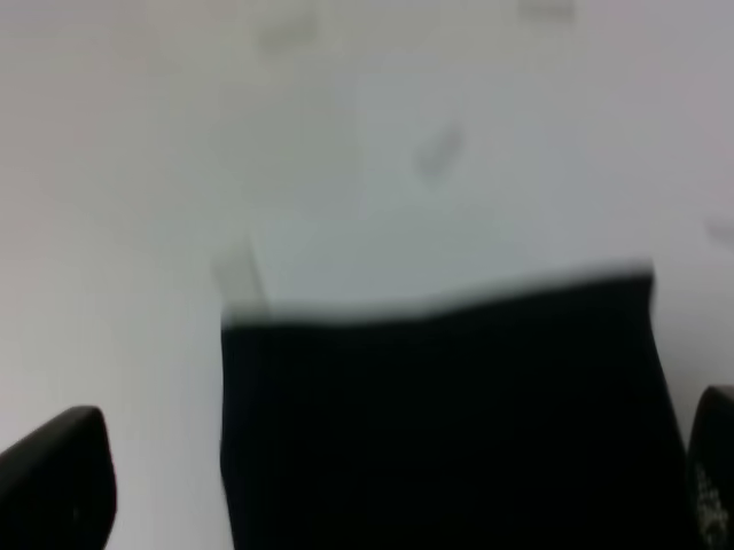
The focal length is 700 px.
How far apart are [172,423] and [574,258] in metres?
0.172

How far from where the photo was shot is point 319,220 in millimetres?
291

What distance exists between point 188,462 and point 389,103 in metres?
0.171

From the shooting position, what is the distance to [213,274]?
0.910 ft

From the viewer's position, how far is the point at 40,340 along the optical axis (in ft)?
0.848

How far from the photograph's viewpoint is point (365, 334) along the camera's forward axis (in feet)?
0.876

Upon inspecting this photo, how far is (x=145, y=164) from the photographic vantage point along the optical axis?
28.7cm

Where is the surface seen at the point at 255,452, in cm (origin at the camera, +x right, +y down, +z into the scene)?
(-3.9, 6.3, 24.5)

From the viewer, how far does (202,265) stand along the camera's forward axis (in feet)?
0.914

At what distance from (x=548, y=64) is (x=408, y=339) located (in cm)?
15.2

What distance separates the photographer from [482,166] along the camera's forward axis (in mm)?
301

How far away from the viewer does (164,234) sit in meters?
0.282

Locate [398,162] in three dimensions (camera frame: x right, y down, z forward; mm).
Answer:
(14, -47, 299)

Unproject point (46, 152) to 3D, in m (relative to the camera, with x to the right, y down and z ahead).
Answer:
(-0.133, -0.049, 0.293)

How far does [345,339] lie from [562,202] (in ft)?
0.367

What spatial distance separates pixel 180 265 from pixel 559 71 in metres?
0.192

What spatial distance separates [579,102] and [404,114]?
81 millimetres

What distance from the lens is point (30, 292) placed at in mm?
267
